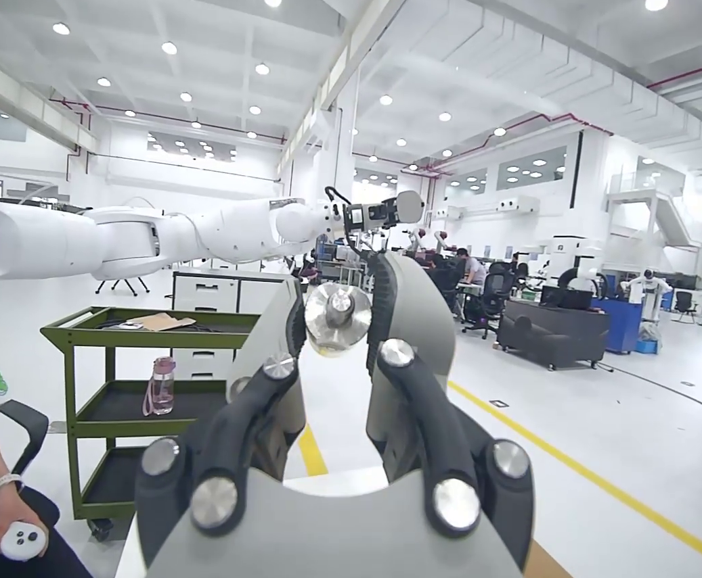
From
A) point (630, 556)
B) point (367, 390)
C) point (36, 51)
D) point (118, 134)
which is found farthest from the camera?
point (118, 134)

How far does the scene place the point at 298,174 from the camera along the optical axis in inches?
254.63

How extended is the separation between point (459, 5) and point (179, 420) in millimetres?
3888

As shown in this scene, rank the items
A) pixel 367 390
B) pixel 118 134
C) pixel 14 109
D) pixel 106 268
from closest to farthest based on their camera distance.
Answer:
pixel 106 268 < pixel 367 390 < pixel 14 109 < pixel 118 134

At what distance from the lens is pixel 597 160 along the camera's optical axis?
490.0 cm

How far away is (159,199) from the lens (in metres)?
6.60

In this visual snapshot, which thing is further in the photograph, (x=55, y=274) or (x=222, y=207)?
(x=222, y=207)

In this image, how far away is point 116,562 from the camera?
3.335 ft

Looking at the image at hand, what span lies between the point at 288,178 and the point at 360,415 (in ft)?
18.43

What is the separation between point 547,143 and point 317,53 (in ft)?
14.14

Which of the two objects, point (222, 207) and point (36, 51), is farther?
point (36, 51)

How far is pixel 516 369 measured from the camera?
3.05 meters

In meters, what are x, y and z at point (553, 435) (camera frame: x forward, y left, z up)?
(1.959, -1.240, -0.904)

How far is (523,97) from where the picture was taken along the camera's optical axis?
162.97 inches

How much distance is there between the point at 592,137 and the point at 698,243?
2.38 m

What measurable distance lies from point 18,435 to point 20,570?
1.230ft

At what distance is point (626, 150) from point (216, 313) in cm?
644.2

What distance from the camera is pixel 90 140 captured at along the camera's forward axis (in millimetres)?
6242

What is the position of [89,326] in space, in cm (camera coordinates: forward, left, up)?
(109.5, 91.5, -13.3)

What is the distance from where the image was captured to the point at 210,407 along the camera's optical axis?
1306mm

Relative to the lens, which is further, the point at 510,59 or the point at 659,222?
the point at 659,222

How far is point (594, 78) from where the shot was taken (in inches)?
131.47

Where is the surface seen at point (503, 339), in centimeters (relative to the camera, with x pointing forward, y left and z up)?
(364.1, -169.7, -56.8)
